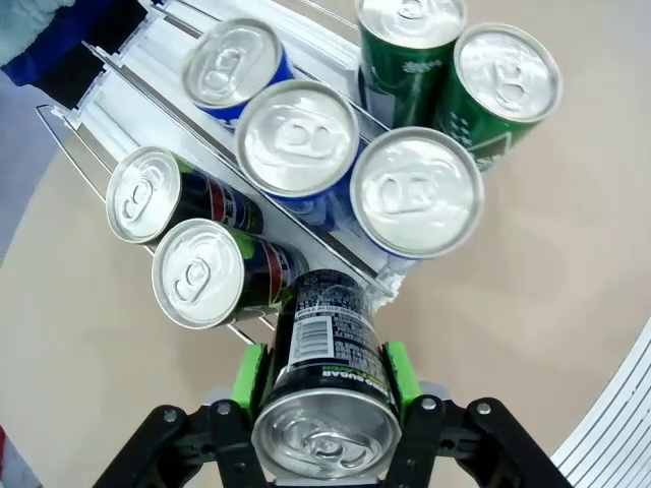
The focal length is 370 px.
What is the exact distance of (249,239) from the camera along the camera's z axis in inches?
7.16

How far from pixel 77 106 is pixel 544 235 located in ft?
1.585

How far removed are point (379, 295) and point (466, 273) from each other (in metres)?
0.070

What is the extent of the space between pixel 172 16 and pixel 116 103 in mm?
110

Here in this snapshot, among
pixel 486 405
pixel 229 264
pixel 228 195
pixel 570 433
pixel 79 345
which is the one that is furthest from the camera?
pixel 79 345

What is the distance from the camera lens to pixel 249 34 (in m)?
0.156

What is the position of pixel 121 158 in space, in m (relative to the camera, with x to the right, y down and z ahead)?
(-0.200, -0.087, 0.311)

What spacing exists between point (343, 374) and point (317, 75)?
10.17 inches

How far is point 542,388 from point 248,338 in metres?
0.254

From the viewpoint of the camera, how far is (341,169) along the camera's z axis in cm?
14.3

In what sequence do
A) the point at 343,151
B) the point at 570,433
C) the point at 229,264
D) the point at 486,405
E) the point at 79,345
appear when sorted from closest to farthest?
the point at 486,405 < the point at 343,151 < the point at 229,264 < the point at 570,433 < the point at 79,345

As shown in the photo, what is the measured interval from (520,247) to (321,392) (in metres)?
0.232

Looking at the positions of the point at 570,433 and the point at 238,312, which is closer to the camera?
the point at 238,312

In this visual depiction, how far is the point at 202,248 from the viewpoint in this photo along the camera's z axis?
0.168m

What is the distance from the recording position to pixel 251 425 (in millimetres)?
102

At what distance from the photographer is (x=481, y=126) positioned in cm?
15.2

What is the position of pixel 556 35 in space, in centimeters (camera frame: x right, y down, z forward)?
(22.5, -20.8, 26.5)

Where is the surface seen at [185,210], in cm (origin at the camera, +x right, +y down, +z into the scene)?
(-7.1, -1.8, 17.6)

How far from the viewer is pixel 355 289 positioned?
181 mm

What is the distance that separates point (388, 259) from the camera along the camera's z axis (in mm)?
270

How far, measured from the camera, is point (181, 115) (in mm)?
304

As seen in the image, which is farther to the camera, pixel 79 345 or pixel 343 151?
pixel 79 345
